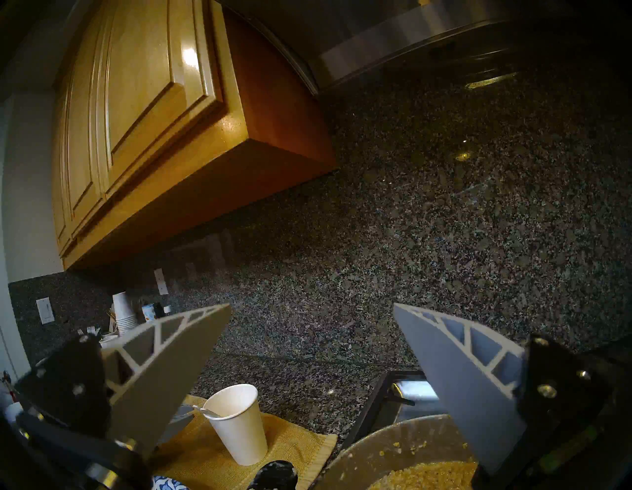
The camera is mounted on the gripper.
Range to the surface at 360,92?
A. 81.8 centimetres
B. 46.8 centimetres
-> B
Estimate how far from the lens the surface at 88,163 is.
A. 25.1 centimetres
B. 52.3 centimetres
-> B
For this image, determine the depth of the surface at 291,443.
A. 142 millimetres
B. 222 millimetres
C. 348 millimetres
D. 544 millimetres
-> C
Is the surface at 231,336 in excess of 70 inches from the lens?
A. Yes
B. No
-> B
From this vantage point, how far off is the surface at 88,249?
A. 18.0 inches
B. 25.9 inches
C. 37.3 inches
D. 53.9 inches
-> B
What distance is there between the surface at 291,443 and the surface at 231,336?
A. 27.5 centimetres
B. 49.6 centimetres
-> B
